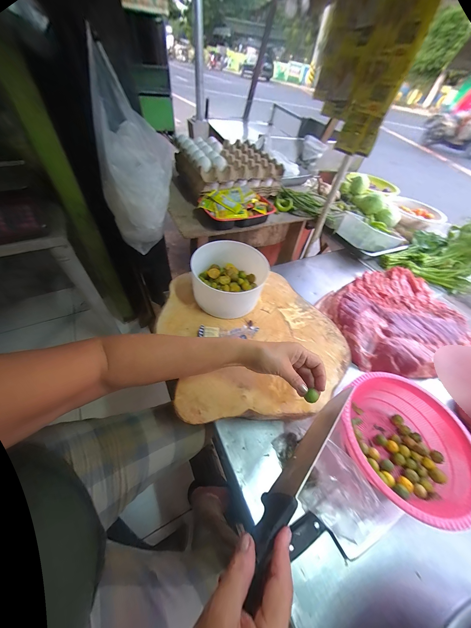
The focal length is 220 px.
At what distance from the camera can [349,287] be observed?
0.677 m

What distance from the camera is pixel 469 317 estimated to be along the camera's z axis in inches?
77.15

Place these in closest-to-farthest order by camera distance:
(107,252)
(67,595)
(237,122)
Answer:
(67,595)
(107,252)
(237,122)

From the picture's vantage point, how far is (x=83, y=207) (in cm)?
83.2

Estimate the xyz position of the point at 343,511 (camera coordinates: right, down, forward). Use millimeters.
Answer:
(186, 337, 373)

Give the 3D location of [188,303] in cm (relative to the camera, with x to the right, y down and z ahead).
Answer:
(-11.1, -2.4, 50.9)

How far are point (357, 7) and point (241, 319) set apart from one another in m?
0.729

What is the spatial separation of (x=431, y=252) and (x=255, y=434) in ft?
3.069

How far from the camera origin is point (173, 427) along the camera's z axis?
1.520ft

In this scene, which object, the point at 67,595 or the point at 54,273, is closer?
the point at 67,595

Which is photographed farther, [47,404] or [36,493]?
[36,493]

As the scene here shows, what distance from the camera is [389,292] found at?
2.252 feet

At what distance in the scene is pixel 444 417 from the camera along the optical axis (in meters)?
0.436

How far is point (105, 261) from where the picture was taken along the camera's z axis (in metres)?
1.099

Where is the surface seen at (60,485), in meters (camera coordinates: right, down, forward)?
(-0.275, 0.269, 0.343)

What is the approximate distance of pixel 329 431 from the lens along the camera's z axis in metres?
0.304

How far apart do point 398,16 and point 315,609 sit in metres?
1.000

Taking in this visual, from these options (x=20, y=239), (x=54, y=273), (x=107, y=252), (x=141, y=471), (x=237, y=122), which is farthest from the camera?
(x=237, y=122)

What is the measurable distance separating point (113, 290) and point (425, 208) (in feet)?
5.463

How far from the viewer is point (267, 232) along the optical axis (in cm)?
78.1

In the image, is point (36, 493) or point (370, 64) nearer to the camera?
point (36, 493)

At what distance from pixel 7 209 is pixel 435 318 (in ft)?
4.314

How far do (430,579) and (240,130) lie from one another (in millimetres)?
2357
